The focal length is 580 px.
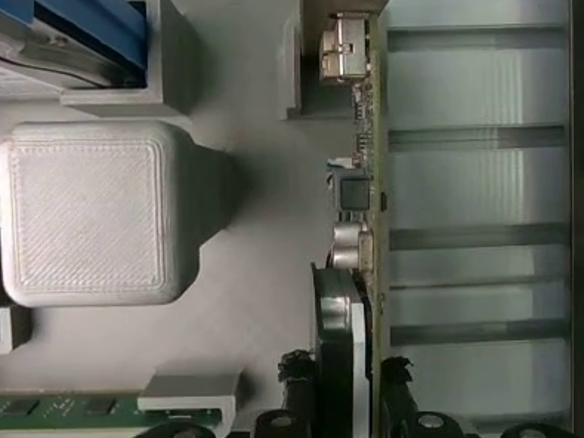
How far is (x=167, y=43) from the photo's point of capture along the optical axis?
0.192 meters

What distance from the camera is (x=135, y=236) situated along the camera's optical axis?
88 mm

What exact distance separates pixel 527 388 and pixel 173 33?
19.6 centimetres

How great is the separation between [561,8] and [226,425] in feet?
0.670

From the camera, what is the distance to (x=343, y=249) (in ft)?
0.509

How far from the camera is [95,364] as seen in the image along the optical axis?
0.771 ft

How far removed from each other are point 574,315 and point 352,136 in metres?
0.110

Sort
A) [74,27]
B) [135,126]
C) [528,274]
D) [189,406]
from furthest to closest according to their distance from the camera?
[528,274]
[189,406]
[74,27]
[135,126]

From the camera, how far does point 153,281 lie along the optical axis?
0.089m

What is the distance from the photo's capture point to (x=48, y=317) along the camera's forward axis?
23.3cm

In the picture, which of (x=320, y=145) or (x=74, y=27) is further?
(x=320, y=145)

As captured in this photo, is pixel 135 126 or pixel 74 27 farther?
pixel 74 27

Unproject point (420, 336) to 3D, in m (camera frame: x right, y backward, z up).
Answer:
(0.053, -0.239, -0.048)

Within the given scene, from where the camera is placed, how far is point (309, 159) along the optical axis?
0.228 meters

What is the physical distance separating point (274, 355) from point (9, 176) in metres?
0.163

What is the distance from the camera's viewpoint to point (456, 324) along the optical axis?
238mm

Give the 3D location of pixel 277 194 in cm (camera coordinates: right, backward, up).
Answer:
(-0.6, -23.0, 1.0)

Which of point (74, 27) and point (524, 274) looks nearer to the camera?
point (74, 27)

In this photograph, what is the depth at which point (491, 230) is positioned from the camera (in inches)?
9.17

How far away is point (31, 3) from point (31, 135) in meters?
0.037

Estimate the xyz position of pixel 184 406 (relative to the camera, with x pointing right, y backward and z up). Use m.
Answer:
(-0.039, -0.212, -0.067)

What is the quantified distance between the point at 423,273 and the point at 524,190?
0.052 meters

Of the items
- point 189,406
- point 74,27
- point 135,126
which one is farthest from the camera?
point 189,406
